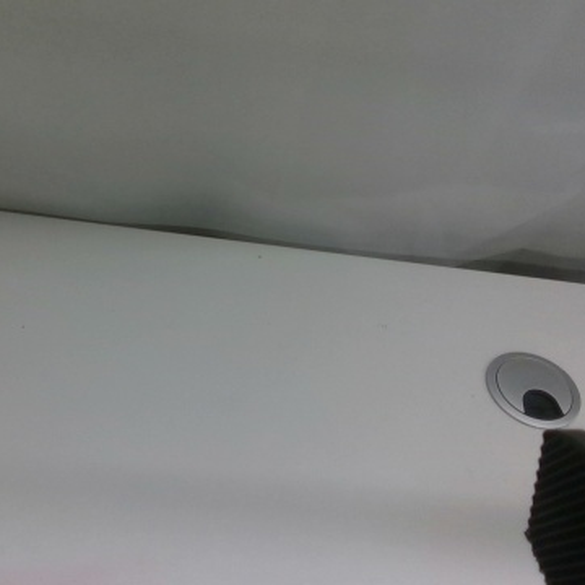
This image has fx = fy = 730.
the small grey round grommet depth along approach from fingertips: 11.6 inches.
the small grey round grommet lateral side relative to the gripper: Right.
